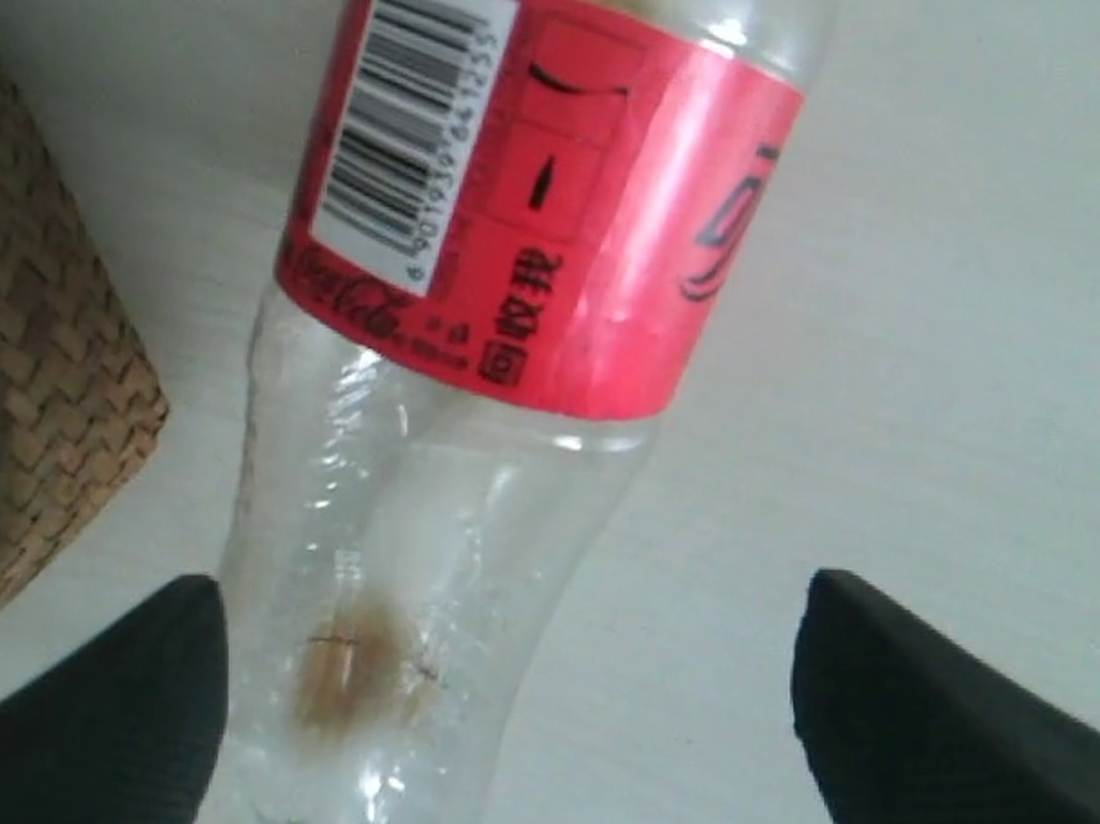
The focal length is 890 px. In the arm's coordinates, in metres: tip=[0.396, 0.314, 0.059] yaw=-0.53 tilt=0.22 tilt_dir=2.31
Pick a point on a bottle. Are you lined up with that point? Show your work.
Bottle: pixel (465, 363)
Where the gripper would land: (566, 491)
Gap right in the picture: about -0.005 m
Gap up in the picture: about 0.039 m
Picture right, in the arm's axes = (cos(yaw), sin(yaw)) = (cos(-0.53), sin(-0.53)) = (0.863, -0.506)
Picture up, in the arm's axes = (-sin(yaw), cos(yaw)) = (0.506, 0.863)
Move = gap right * picture right + gap up * picture up = -0.005 * (0.863, -0.506) + 0.039 * (0.506, 0.863) = (0.015, 0.036) m
New position = tip + move = (0.396, 0.314) + (0.015, 0.036) = (0.411, 0.350) m
Distance to move = sqrt(0.015^2 + 0.036^2) = 0.039 m
Lined up (within 0.02 m)? 0.039 >= 0.02, so no
